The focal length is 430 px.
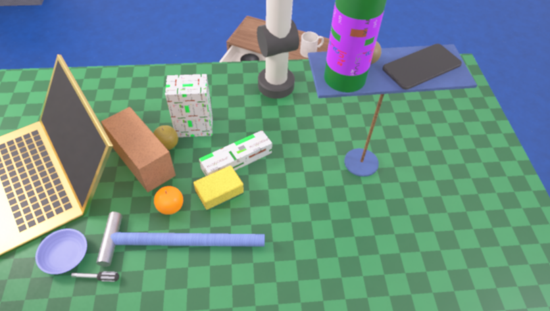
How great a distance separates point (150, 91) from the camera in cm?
117.5

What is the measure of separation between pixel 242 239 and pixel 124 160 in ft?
1.134

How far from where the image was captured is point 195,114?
3.345ft

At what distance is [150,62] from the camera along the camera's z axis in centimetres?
264.7

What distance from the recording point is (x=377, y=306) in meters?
0.837

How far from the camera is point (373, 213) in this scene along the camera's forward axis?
96.1cm

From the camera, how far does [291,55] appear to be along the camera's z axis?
2.044m

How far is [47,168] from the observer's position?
0.998 meters

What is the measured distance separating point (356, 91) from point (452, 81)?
18.2cm

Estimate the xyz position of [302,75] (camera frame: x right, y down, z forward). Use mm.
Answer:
(77, -227, 1227)

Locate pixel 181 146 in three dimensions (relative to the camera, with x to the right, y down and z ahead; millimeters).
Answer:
(-229, -22, 1062)

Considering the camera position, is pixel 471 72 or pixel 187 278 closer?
pixel 187 278

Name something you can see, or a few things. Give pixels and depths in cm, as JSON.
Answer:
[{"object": "box", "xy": [139, 148], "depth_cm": 94.0}, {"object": "bowl", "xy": [61, 251], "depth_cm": 88.5}, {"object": "phone", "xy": [421, 66], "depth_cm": 80.0}]

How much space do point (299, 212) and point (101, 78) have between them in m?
0.675

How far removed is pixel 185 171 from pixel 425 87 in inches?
22.02

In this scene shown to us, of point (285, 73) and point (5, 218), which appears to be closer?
point (5, 218)

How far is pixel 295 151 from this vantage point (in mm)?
1061
